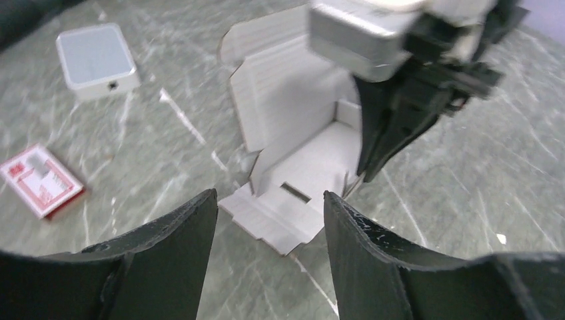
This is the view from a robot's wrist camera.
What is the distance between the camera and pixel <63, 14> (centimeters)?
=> Roughly 40.5 centimeters.
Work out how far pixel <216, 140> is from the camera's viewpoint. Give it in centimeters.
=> Estimated at 30.9 centimeters.
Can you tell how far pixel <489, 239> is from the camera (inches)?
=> About 10.8 inches.
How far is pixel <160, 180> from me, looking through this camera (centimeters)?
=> It's about 27.7 centimeters away.
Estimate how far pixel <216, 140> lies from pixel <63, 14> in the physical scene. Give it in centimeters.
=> It comes to 32.0 centimeters.
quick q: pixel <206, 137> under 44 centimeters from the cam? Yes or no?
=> yes
